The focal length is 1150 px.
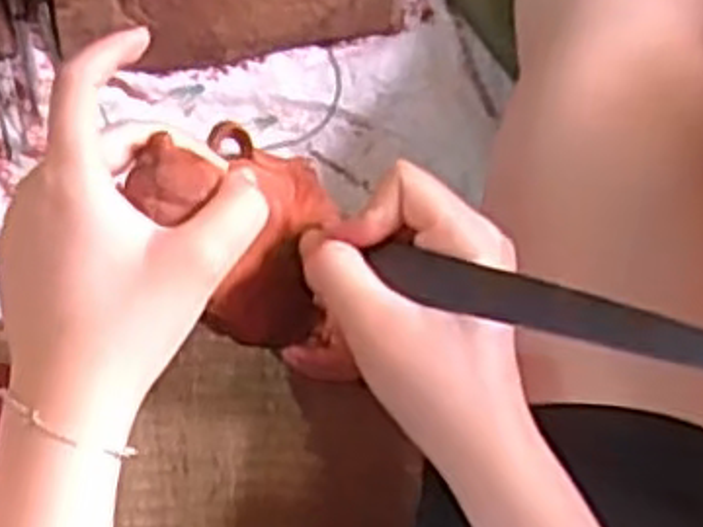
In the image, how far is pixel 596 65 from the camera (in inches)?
23.07

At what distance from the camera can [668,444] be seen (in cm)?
50.3

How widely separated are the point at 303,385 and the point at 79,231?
0.30 meters

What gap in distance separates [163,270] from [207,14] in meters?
0.32

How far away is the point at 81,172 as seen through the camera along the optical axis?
383mm

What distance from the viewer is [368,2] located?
68.4 cm

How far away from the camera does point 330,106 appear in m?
0.69

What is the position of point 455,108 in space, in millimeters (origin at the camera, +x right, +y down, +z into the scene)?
(59, -90, 677)

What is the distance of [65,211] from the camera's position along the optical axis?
1.240 feet

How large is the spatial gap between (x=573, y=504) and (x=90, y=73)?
22.8 centimetres

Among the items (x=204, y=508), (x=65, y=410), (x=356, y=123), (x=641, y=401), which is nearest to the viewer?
(x=65, y=410)

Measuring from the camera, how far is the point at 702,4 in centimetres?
61.3

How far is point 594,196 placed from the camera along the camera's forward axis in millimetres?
549

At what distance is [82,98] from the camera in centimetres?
39.1

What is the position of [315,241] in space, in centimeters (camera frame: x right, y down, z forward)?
(-1.4, -0.9, 44.7)

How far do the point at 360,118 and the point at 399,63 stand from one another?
41mm

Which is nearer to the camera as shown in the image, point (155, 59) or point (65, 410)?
point (65, 410)

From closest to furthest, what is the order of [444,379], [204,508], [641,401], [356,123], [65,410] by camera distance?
[65,410] < [444,379] < [641,401] < [204,508] < [356,123]

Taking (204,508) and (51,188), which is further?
(204,508)

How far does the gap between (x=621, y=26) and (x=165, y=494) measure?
34.0 cm

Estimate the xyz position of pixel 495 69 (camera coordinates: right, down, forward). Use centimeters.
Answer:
(8.3, -11.6, 69.9)

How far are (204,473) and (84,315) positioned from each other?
26.7 centimetres

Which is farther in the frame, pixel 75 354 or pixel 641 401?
pixel 641 401
